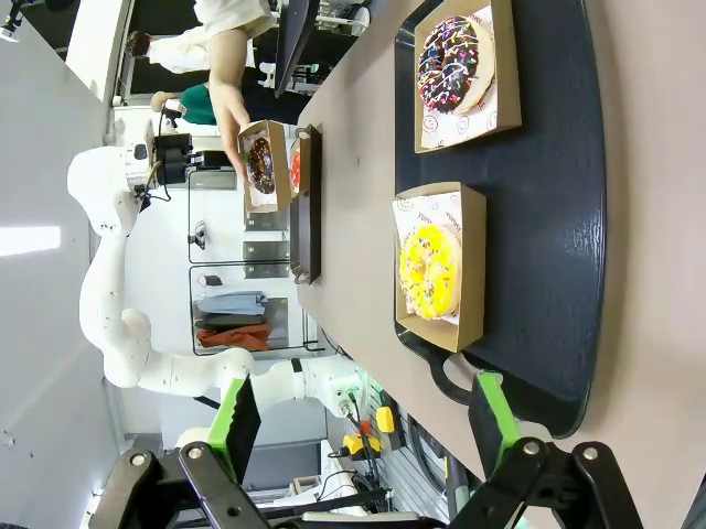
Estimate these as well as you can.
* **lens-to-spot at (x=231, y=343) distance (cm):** 417
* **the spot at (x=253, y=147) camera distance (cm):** 62
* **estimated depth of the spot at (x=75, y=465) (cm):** 244
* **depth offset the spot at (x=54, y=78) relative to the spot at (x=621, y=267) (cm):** 199
